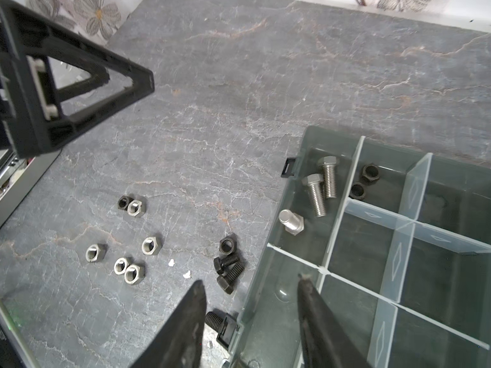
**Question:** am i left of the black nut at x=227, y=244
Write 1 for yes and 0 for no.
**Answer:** 0

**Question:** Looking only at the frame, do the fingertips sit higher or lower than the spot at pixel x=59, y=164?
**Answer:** lower

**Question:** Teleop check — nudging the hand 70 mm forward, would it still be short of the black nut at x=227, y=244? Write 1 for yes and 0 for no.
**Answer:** 1

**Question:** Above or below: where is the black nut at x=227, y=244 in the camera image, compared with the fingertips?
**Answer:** above

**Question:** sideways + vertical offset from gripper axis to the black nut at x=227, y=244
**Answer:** left: 27 mm and down: 126 mm

